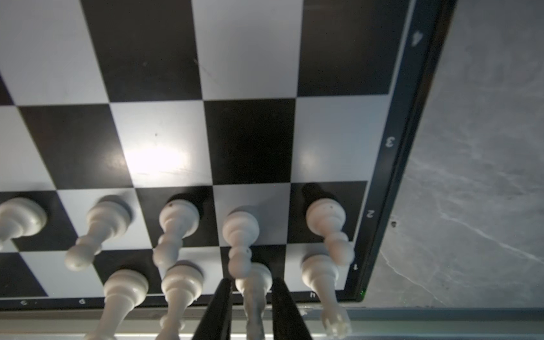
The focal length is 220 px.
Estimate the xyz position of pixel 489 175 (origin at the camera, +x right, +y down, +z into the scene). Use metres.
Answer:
(0.107, 0.003, 0.119)

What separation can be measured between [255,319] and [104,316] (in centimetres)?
6.7

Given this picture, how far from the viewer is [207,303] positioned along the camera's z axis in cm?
12.0

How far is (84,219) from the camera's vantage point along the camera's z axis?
0.286 feet

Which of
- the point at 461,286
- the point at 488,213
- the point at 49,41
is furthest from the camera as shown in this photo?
the point at 461,286

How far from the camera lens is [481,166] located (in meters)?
0.116

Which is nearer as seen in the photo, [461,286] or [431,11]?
[431,11]

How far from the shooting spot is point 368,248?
11.1cm

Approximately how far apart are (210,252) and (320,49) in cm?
9.1

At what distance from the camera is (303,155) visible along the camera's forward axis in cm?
8.5

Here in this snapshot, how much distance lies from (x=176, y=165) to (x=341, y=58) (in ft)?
0.222

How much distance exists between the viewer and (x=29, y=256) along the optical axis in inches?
3.68

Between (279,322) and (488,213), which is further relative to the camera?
(488,213)

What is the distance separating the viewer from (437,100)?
9.8 centimetres

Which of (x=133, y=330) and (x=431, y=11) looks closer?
(x=431, y=11)

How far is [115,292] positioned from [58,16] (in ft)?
0.341

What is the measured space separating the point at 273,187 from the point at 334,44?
5.2 centimetres

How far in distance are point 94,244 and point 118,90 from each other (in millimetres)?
52

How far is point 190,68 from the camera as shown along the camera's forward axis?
67 mm

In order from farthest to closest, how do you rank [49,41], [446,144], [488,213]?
1. [488,213]
2. [446,144]
3. [49,41]

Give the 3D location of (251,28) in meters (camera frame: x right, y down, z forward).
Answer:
(-0.006, -0.040, 0.064)

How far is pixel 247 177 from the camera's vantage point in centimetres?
8.6

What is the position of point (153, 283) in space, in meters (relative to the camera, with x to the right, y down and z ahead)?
(-0.062, 0.055, 0.109)
